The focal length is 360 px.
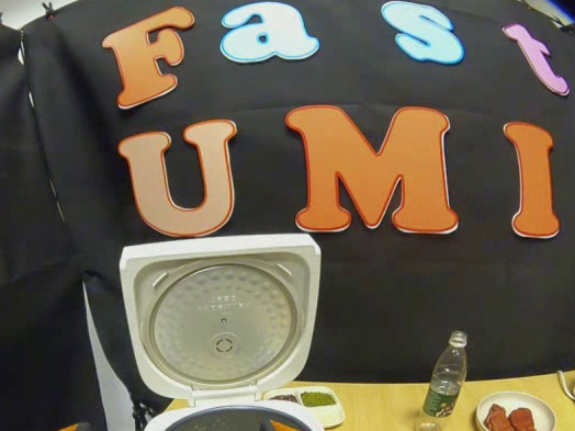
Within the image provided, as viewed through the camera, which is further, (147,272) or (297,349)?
(297,349)

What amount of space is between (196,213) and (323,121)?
1.287ft

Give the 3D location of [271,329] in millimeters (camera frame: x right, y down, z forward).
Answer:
(-16, 167, 437)

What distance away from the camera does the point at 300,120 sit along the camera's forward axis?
30.25 inches

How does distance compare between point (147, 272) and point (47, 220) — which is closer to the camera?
point (147, 272)

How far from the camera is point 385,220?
29.46 inches

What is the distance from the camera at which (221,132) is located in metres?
0.809

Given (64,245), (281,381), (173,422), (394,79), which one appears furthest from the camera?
(64,245)

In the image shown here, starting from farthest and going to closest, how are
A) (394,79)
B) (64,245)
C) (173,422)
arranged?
(64,245)
(394,79)
(173,422)

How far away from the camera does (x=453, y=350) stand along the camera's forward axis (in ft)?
1.690

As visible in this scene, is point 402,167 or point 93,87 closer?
point 402,167

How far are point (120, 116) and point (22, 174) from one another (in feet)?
1.081

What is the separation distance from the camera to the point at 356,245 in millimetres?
762

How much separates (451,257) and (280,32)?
2.274 ft

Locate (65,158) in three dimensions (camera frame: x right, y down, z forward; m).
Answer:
(-0.632, -0.226, 0.885)

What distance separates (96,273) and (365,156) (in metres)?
0.830

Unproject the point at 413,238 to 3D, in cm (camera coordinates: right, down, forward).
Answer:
(27.8, 4.2, 73.9)

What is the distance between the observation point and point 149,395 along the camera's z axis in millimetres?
953

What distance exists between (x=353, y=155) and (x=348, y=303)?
1.195 ft

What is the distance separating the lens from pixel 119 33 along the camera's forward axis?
86.0 cm

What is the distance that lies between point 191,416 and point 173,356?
0.104 metres

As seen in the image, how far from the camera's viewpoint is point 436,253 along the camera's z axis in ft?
2.391

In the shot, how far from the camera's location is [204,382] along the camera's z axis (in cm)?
43.4
